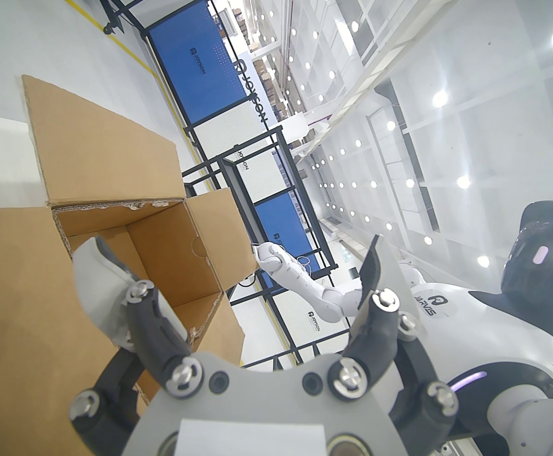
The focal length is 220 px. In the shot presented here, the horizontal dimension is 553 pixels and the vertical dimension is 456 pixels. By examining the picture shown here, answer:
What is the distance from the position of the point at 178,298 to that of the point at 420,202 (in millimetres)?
5513

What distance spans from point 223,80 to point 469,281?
5.76m

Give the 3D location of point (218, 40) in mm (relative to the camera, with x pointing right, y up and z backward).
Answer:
(-787, 2547, -2829)

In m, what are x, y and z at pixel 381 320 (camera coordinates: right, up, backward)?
(0.036, -0.031, -0.075)

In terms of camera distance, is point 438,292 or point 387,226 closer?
point 438,292

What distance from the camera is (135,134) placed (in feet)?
1.03

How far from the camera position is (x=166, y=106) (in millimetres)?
2715

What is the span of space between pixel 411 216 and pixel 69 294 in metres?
6.03

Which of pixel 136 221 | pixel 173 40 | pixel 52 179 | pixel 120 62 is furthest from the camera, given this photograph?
pixel 173 40

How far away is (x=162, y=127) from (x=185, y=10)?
1.88 metres

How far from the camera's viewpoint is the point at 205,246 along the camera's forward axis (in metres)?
0.48

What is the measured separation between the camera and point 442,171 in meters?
4.17

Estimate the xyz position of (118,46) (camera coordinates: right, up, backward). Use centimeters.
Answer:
(-159.3, 183.1, -200.1)

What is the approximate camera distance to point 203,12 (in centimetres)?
275.0

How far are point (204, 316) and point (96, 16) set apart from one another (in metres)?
2.99

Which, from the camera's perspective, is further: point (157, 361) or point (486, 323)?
point (486, 323)

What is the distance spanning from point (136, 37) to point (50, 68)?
211.9cm

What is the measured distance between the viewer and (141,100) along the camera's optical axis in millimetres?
2092

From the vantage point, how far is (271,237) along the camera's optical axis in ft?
11.11

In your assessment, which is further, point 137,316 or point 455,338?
point 455,338

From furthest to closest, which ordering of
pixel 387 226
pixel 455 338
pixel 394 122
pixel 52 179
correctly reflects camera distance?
pixel 387 226 > pixel 394 122 > pixel 455 338 > pixel 52 179

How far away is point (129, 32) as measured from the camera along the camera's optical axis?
7.861ft

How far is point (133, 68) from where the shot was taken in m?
2.19
